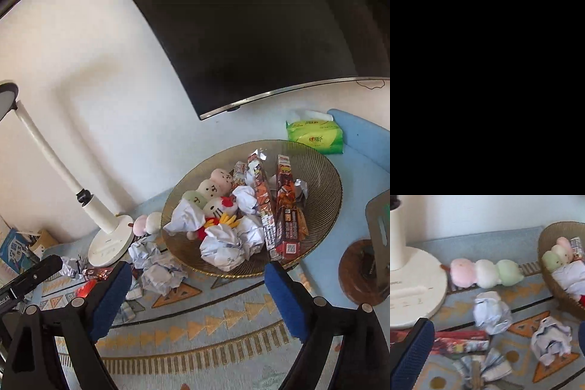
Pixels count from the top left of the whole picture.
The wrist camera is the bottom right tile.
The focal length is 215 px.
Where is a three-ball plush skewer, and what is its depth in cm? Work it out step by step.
Location: (485, 272)
Endpoints: (449, 272), (523, 275)
Apparent span = √((523 - 449)² + (275 - 272)²) = 74 px
Actual span ≈ 11.5 cm
Depth = focal length × actual span / apparent span = 215 × 11.5 / 74 = 33.4 cm
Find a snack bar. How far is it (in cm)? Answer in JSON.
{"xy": [451, 342], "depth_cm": 23.3}
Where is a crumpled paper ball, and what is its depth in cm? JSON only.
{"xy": [492, 313], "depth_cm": 26.5}
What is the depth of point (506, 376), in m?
0.234
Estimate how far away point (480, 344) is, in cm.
24.3
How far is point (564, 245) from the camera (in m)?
0.380
